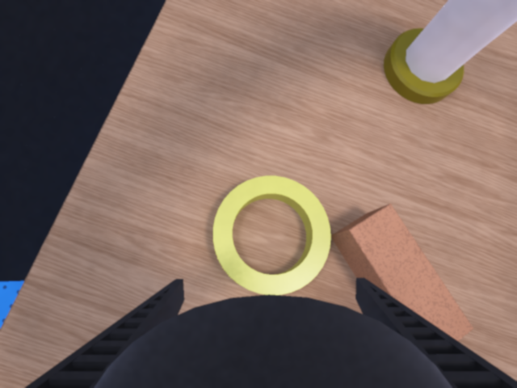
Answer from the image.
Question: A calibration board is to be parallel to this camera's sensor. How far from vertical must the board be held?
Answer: 75 degrees

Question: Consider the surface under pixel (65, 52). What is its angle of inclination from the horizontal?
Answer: 90 degrees

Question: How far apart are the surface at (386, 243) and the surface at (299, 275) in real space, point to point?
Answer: 8cm

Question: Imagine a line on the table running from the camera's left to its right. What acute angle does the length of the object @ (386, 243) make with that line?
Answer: 59 degrees

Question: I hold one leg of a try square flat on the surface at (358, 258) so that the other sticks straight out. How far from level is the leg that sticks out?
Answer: 0 degrees

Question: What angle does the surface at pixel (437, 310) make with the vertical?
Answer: 90 degrees

